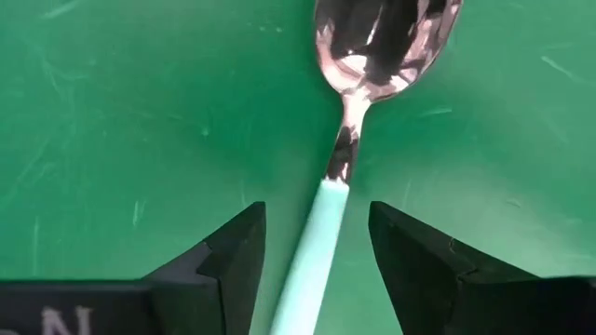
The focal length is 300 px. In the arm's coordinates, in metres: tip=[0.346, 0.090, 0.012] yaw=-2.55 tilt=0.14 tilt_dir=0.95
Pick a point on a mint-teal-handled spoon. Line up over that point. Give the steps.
Mint-teal-handled spoon: pixel (349, 140)
Where the gripper would land: (326, 208)
Gap right in the picture ≈ 0.006 m
Gap up in the picture ≈ 0.026 m
Picture right, in the arm's axes = (cos(yaw), sin(yaw)) = (cos(-2.55), sin(-2.55)) = (-0.830, -0.558)
Picture up, in the arm's axes = (-sin(yaw), cos(yaw)) = (0.558, -0.830)
Move = gap right × picture right + gap up × picture up = 0.006 × (-0.830, -0.558) + 0.026 × (0.558, -0.830) = (0.010, -0.025) m
Goal = tip + move = (0.346, 0.090) + (0.010, -0.025) = (0.356, 0.065) m
Length of the move = √(0.010² + (-0.025)²) = 0.027 m
Already lined up (within 0.02 m)? 0.027 ≥ 0.02, so no
